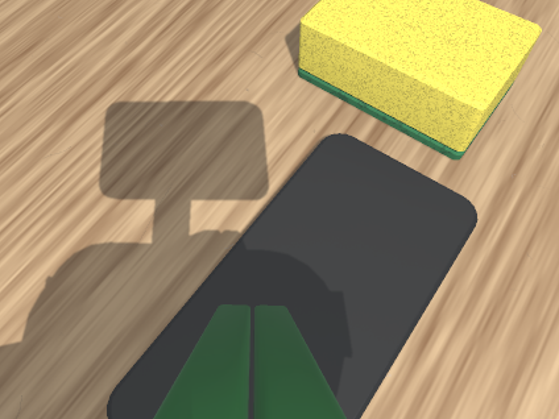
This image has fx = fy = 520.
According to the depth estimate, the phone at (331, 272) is 21.1cm from the camera.
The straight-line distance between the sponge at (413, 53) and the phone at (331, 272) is 10.0cm.
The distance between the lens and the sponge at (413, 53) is 22.5cm.
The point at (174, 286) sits 21.7cm from the camera.
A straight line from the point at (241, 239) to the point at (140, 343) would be 5.7cm long.
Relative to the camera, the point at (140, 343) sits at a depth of 20.6cm.
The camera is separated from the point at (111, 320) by 21.0cm.
